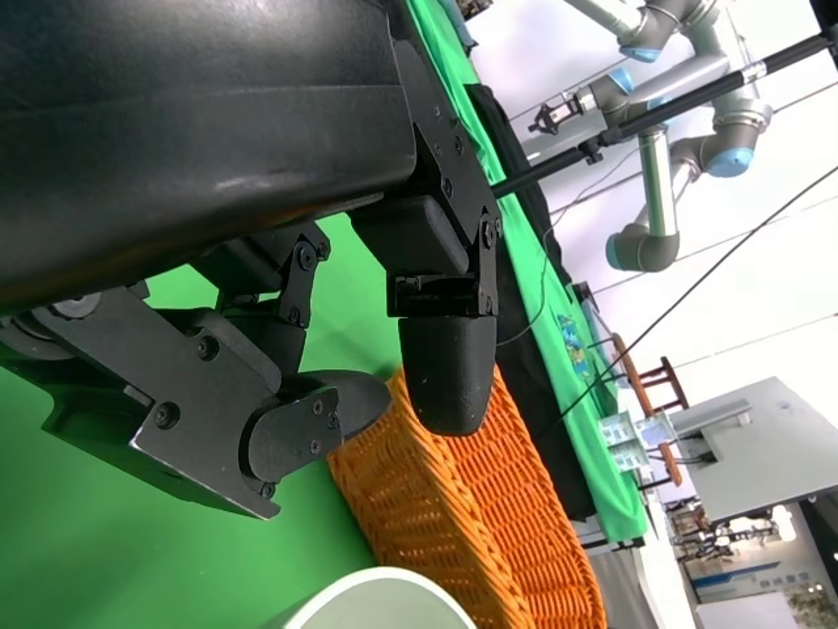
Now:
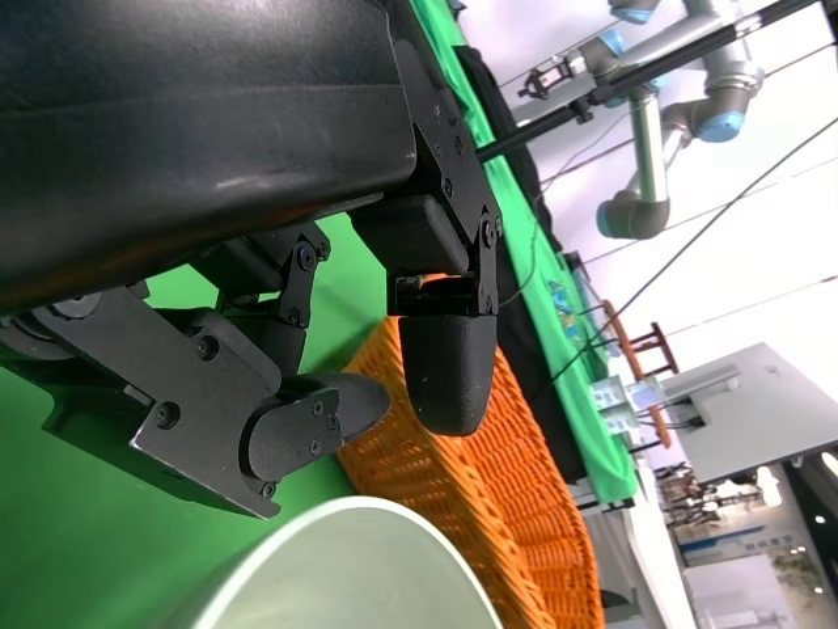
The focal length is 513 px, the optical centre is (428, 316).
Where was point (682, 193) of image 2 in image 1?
[692, 227]
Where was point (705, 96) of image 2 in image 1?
[713, 132]
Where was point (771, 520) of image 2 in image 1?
[787, 556]
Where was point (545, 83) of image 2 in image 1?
[555, 118]
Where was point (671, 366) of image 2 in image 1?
[680, 401]
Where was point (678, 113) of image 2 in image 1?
[687, 148]
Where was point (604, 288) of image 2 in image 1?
[613, 321]
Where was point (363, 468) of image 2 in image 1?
[373, 517]
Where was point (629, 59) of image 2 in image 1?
[637, 97]
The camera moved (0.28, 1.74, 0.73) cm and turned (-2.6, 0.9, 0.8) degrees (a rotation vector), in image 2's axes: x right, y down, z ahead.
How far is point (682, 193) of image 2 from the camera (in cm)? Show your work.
In image 1: (692, 227)
Lens distortion: small
With the camera's turn undone = (692, 227) rotated by (2.6, -0.9, -0.8) degrees = (683, 200)
Parallax in y = 200 - 193 = 7 px, too small to triangulate
Depth by eye: about 171.0 cm
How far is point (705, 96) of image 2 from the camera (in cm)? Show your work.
In image 1: (713, 132)
Lens distortion: small
With the camera's turn undone = (713, 132) rotated by (2.6, -0.9, -0.8) degrees = (705, 103)
Parallax in y = 103 - 96 = 7 px, too small to triangulate
Depth by eye: about 143.6 cm
